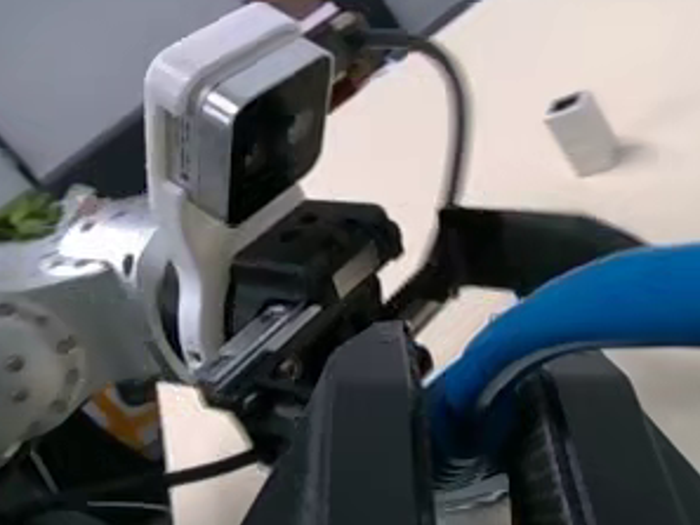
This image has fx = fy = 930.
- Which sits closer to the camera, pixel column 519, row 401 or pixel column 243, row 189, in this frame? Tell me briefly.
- Should be pixel column 519, row 401.
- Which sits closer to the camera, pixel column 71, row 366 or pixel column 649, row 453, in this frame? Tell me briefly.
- Should be pixel column 649, row 453.
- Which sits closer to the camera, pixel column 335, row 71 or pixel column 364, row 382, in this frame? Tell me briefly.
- Should be pixel column 364, row 382.
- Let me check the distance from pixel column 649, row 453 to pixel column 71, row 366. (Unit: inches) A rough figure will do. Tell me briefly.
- roughly 10 inches
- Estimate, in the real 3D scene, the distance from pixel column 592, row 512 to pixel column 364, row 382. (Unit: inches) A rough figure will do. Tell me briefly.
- Approximately 1 inch.
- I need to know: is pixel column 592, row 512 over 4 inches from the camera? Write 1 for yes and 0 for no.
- 0
